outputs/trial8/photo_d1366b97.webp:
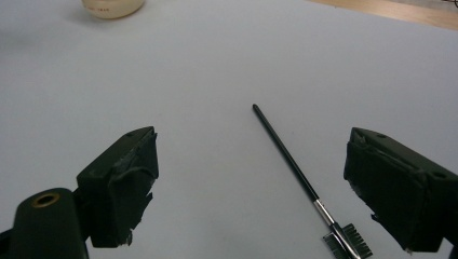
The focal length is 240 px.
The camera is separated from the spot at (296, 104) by 25.6 cm.
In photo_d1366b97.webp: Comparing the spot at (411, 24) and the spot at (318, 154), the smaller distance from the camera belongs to the spot at (318, 154).
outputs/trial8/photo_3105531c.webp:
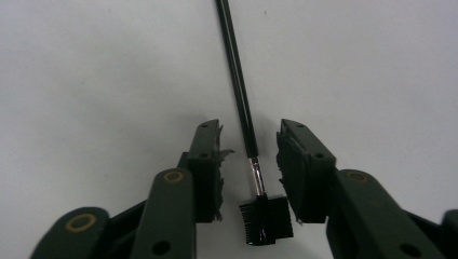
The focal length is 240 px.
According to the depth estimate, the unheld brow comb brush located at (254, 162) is 12.1 cm from the camera.
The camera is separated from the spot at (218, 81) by 11.7 cm.
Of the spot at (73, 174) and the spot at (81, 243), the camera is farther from the spot at (73, 174).
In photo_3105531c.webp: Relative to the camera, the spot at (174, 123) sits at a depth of 12.1 cm.
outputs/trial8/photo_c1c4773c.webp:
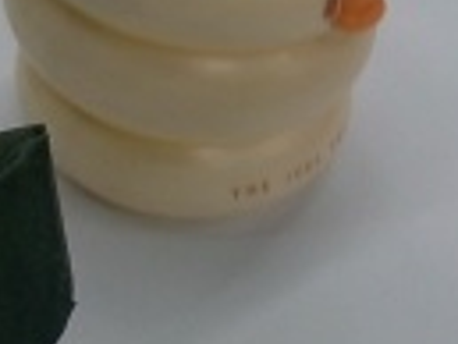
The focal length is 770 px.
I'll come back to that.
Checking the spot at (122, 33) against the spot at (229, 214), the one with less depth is the spot at (122, 33).
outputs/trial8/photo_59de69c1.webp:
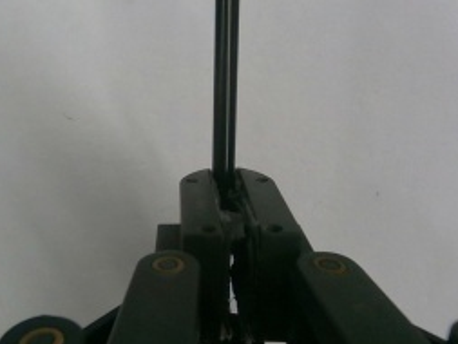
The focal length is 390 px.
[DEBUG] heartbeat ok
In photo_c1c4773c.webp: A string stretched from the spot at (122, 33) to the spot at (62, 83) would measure 2.8 cm.
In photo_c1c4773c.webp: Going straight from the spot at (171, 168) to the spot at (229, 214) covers 2.3 cm.
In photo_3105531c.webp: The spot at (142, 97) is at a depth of 11.9 cm.
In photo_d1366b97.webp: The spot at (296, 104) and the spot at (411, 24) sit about 23.2 cm from each other.
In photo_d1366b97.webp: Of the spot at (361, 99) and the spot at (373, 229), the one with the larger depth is the spot at (361, 99).
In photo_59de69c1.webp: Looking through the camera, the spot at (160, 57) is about 17.8 cm away.
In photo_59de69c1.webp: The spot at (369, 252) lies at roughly 18.6 cm from the camera.
